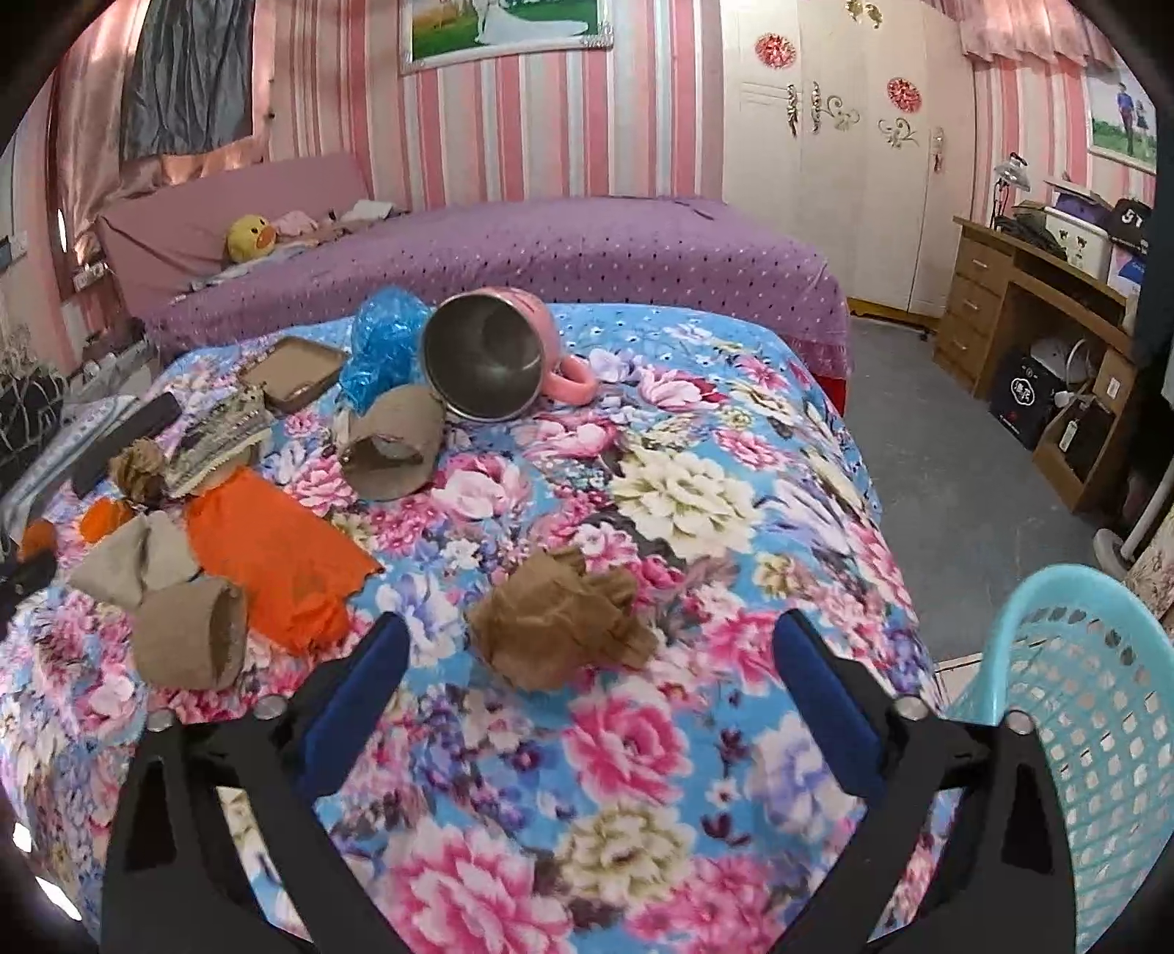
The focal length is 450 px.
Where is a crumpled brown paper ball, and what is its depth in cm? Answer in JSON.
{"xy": [562, 621], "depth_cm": 12.1}
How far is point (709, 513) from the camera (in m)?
0.19
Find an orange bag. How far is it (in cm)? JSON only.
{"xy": [276, 547], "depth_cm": 17.6}
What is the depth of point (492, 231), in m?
1.02
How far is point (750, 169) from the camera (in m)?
1.69
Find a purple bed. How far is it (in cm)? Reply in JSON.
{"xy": [514, 250], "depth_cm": 86.1}
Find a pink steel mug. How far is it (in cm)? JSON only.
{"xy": [500, 357], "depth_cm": 28.7}
